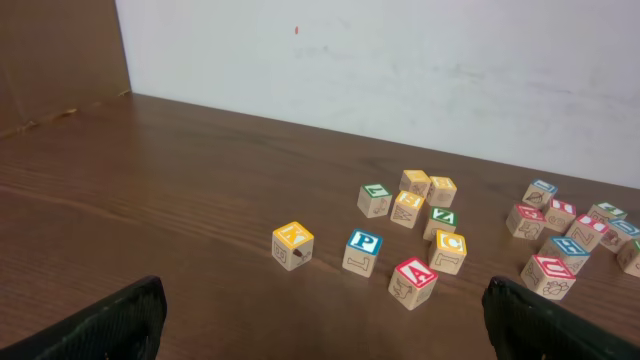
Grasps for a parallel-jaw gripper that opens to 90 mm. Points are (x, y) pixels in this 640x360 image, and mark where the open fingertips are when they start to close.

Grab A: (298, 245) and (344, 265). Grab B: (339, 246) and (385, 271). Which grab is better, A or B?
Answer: B

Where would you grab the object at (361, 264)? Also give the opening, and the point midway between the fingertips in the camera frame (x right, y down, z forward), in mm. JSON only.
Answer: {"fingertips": [[337, 249], [385, 268]], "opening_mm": 53, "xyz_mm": [40, 80, 333]}

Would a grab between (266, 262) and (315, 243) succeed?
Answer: Yes

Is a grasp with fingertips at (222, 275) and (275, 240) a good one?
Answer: No

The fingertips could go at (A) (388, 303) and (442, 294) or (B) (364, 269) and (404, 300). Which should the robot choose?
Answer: A

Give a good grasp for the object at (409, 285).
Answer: [[377, 294], [444, 292]]

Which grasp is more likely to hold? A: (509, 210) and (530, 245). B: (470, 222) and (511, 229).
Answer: A

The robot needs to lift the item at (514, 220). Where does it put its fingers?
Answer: [[498, 222], [545, 232]]

